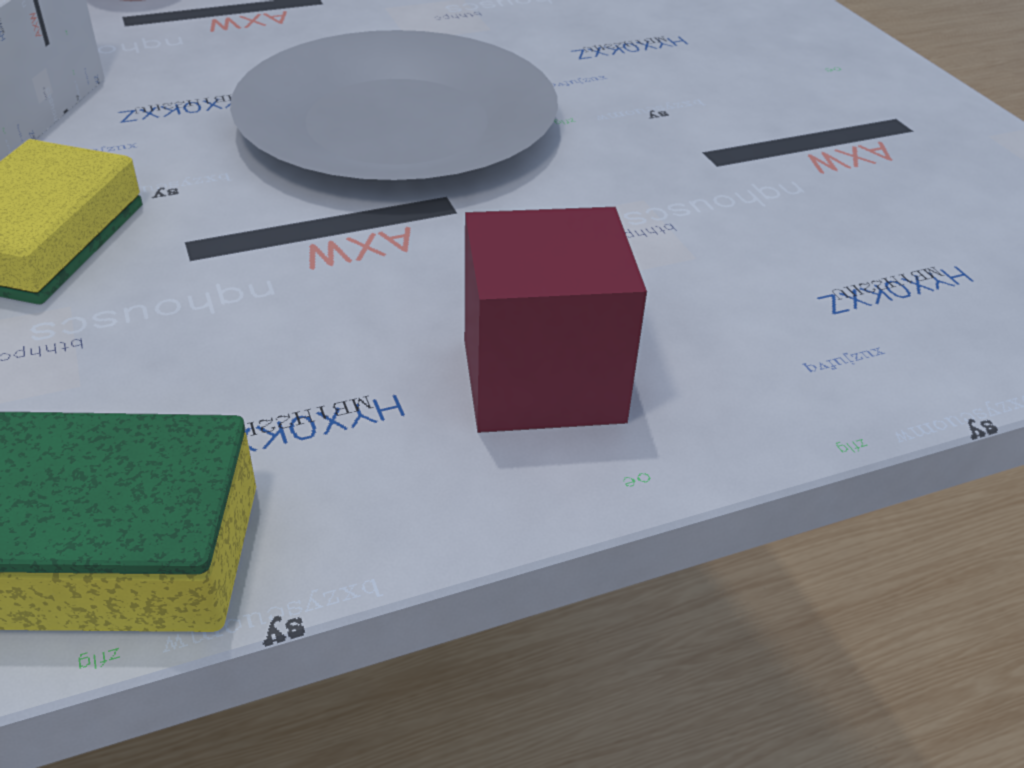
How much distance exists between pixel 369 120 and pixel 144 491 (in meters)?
0.315

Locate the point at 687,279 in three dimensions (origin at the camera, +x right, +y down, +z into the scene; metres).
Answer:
(0.082, -0.049, 0.484)

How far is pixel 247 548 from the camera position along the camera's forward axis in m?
0.356

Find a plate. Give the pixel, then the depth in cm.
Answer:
[394,104], 59.7 cm

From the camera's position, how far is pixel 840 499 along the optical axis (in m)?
0.402

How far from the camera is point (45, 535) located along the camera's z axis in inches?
12.27

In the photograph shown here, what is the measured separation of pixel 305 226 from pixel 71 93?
18.8 centimetres

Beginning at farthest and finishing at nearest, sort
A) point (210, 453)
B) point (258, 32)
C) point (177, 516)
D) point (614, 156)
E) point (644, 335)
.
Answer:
point (258, 32) > point (614, 156) > point (644, 335) > point (210, 453) > point (177, 516)

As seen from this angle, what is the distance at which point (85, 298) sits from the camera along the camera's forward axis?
458 millimetres

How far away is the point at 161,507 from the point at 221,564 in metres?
0.026

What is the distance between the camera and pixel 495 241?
38.7cm

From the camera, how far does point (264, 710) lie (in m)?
1.130

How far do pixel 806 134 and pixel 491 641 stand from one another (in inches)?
30.66

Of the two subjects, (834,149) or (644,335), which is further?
(834,149)

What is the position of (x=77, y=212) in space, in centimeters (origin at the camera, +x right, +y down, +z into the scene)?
(-19.4, -7.6, 46.3)

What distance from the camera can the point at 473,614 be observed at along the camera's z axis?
359mm

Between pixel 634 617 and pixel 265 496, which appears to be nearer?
pixel 265 496

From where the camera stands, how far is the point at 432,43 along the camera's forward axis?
2.082 feet
